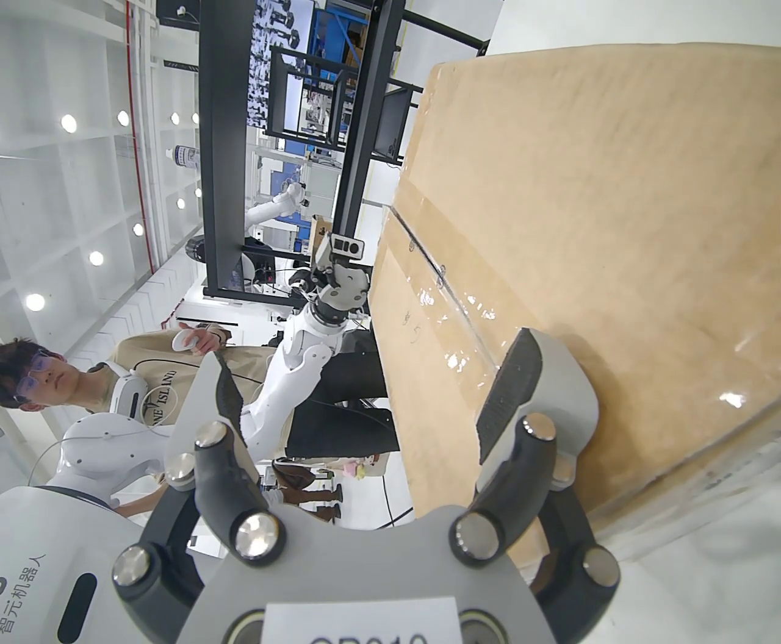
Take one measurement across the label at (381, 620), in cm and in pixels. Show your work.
True size ≈ 3.2 cm
Edge pixels: (264, 620), (458, 620)
Apparent size = 458 - 264 = 194 px
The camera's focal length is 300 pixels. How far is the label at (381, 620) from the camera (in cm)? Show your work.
Distance = focal length * true size / apparent size = 300 * 3.2 / 194 = 4.9 cm
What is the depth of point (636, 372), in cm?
7.6
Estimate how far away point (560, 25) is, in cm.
30.8
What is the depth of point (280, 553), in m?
0.056
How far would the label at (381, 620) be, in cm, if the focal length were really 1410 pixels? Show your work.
Distance = focal length * true size / apparent size = 1410 * 3.2 / 194 = 23.3 cm
